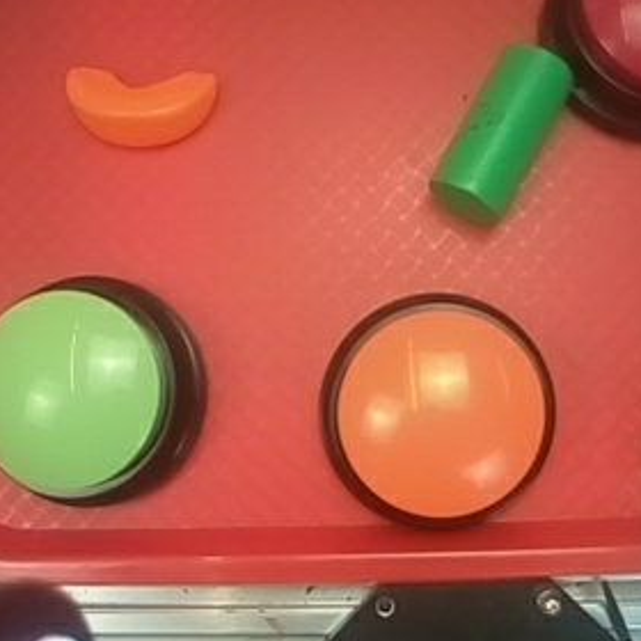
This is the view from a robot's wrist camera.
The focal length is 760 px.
If you spun the picture half a turn, which of the pale green button near (69, 394) or the green cylinder near (500, 133) would sit higher in the frame? Return JSON.
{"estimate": "the pale green button"}
If the green cylinder near (500, 133) were in the middle of the frame, which direction, left or right, would the camera turn to put the pale green button near (69, 394) there instead? Return JSON.
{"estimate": "left"}
In the camera's view, should the gripper head right or left to get from the pale green button near (69, 394) to the green cylinder near (500, 133)? Return JSON.
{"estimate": "right"}
Is it true that the orange button near (442, 404) is anywhere but the right half of the image? Return JSON.
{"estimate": "no"}
